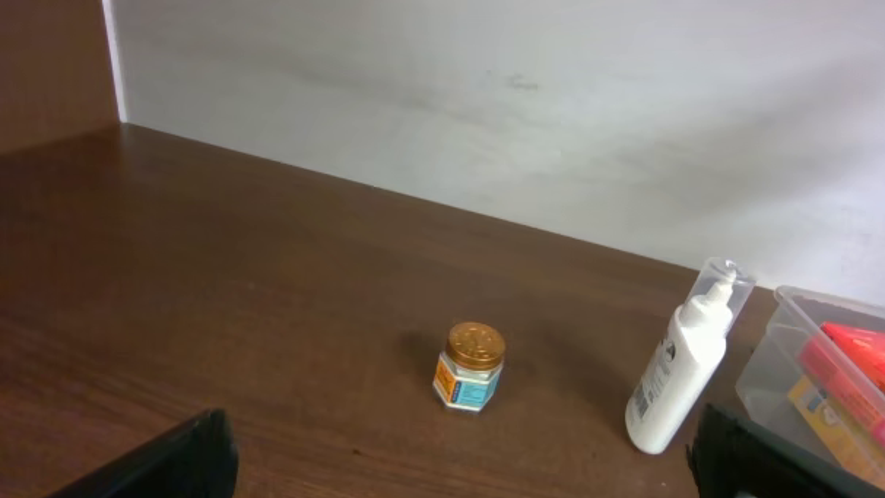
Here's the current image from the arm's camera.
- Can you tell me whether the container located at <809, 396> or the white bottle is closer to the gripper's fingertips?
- The white bottle
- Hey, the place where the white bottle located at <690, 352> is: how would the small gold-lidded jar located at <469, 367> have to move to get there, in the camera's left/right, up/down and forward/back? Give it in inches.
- Right: 5.2 inches, up: 0.5 inches, back: 0.9 inches
